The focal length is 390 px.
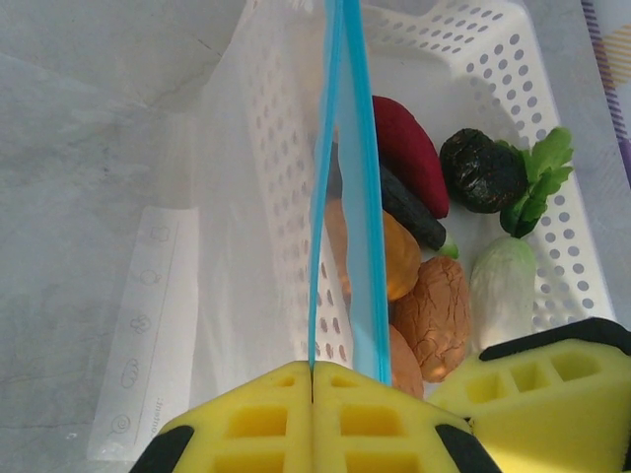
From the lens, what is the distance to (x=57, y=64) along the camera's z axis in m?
0.222

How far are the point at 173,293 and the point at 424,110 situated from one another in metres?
0.277

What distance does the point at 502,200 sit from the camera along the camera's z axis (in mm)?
328

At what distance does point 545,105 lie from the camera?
334 millimetres

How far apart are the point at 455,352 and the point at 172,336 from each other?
186 millimetres

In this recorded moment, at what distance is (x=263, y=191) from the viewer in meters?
0.249

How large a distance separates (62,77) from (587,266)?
0.406 meters

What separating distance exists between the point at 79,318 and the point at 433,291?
22.1 centimetres

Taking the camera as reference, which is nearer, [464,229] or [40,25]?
[40,25]

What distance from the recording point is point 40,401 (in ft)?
0.625

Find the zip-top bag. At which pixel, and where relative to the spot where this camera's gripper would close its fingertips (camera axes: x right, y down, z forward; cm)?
[202, 197], offset (-7.0, -6.1, 15.6)

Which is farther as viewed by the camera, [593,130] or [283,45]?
[593,130]

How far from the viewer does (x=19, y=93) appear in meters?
0.210

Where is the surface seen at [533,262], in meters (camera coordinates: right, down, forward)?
(0.190, 0.021, 0.327)

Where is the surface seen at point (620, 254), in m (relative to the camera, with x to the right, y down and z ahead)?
(0.402, 0.022, 0.495)

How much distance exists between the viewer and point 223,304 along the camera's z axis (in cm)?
24.2

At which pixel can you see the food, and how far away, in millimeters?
(394, 261), 242 millimeters

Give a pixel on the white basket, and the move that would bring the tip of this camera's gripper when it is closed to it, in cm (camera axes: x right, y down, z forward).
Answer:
(493,59), offset (17.0, -20.1, 26.5)

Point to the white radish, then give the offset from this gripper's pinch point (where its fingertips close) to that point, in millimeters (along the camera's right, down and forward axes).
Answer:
[503,281], offset (156, 0, 219)

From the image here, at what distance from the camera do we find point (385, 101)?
0.296 metres

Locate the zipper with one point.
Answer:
[345,148]
